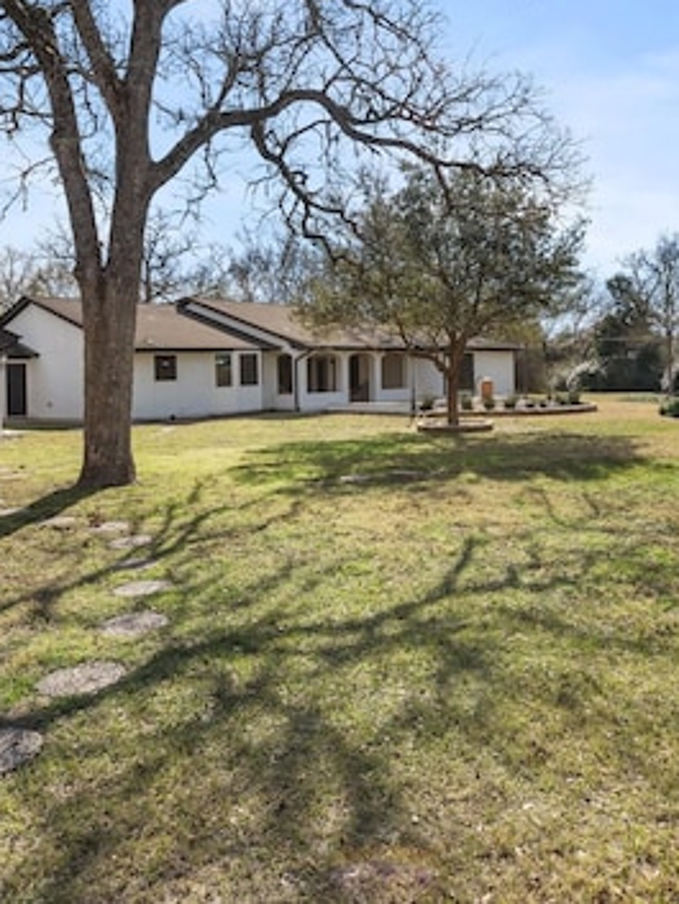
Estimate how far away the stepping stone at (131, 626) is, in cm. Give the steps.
Endpoints: (101, 631), (168, 618)
True span ≈ 38.5 cm
Span in the image = sqrt((168 - 101)^2 + (631 - 618)^2) = 68 px
Focal length ≈ 790 px
Depth = focal length * true span / span in the image = 790 * 38.5 / 68 = 447.3 cm
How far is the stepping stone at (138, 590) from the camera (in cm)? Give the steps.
Endpoints: (114, 593), (169, 583)
True span ≈ 37.4 cm
Span in the image = sqrt((169 - 114)^2 + (593 - 583)^2) = 56 px
Depth = focal length * true span / span in the image = 790 * 37.4 / 56 = 527.6 cm
